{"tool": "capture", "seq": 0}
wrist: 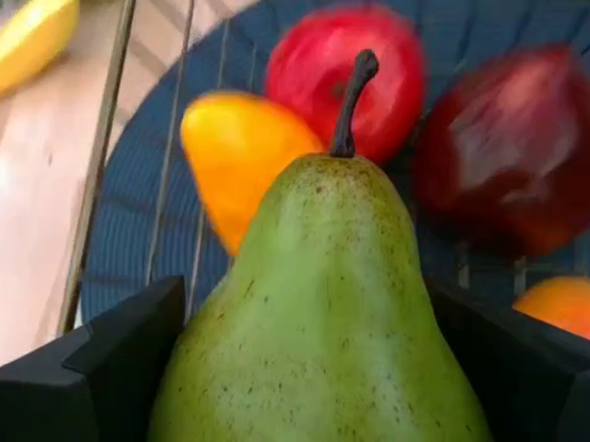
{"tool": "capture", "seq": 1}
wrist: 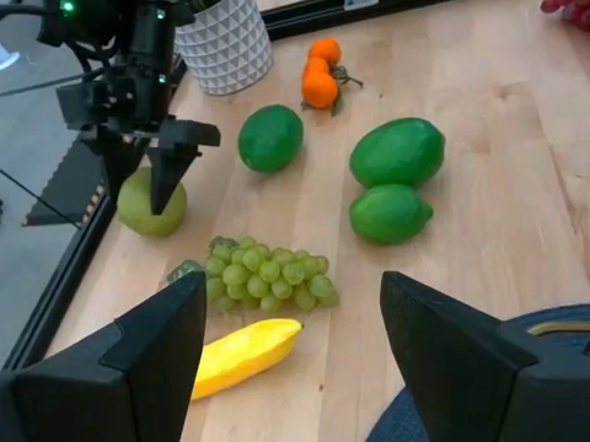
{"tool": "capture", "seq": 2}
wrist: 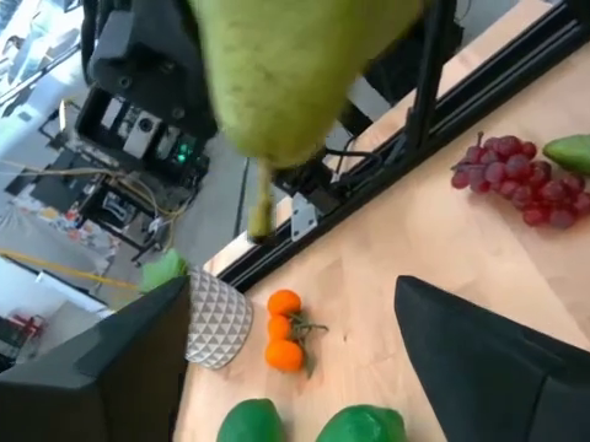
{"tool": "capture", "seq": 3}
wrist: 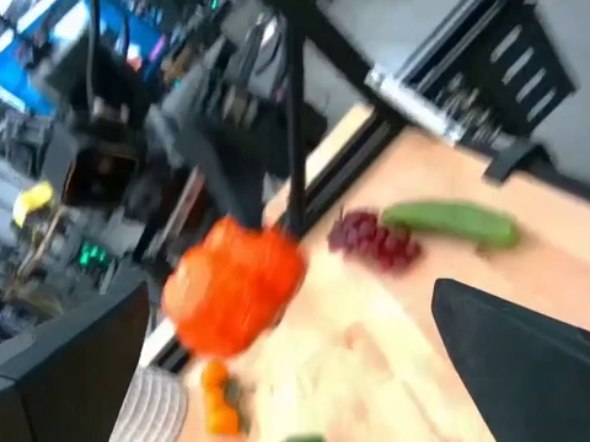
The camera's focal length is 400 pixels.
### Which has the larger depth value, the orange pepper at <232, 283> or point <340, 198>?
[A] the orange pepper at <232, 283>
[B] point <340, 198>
B

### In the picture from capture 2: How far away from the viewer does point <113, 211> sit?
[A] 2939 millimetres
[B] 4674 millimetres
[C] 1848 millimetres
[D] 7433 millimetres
B

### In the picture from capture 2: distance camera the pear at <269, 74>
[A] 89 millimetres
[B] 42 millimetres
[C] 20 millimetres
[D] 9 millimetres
A

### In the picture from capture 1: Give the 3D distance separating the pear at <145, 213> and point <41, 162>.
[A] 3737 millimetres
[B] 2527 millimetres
B

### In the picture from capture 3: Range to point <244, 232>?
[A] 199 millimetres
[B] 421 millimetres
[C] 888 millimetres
A

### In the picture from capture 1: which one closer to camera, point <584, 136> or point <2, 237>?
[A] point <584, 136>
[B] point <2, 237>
A

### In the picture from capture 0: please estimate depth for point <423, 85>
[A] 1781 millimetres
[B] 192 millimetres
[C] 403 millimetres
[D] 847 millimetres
B

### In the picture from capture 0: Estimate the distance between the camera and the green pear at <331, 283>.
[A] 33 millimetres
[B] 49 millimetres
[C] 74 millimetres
C

